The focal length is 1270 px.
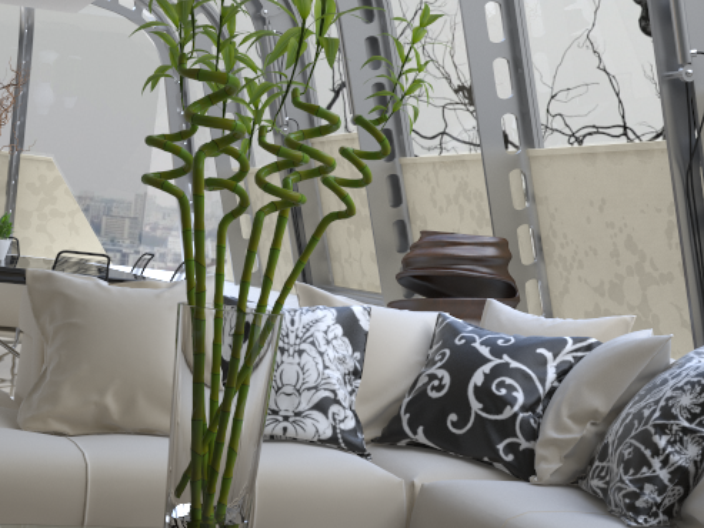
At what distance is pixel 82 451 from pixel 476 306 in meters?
2.61

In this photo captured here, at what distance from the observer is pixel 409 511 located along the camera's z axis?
143 inches

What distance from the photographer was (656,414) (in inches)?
128

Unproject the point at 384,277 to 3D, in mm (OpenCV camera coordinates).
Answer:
(209, 85, 8114)

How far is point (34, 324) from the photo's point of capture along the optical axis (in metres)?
4.11

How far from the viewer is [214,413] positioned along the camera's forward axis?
7.58 feet

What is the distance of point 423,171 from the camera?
7.81m

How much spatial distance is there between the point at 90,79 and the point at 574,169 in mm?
7040

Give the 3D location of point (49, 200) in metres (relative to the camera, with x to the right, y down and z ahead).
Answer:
(-2.99, -0.63, 12.41)

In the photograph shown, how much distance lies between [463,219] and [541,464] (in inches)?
156

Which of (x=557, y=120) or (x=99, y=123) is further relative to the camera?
(x=99, y=123)

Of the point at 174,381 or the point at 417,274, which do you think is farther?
the point at 417,274

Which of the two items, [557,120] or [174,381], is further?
[557,120]

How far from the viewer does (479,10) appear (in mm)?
6555

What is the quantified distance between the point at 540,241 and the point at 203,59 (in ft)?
14.2

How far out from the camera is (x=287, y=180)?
2.48 metres

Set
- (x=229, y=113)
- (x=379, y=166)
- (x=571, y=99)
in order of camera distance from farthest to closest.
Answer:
(x=229, y=113)
(x=379, y=166)
(x=571, y=99)

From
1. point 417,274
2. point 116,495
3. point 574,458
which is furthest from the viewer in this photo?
point 417,274

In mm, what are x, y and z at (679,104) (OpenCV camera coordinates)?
(1341, -655, 5209)

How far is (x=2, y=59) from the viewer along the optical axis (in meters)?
12.0

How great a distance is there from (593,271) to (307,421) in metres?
2.89

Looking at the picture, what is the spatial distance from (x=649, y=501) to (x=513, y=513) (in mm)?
339

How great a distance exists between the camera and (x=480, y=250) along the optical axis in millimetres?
5666
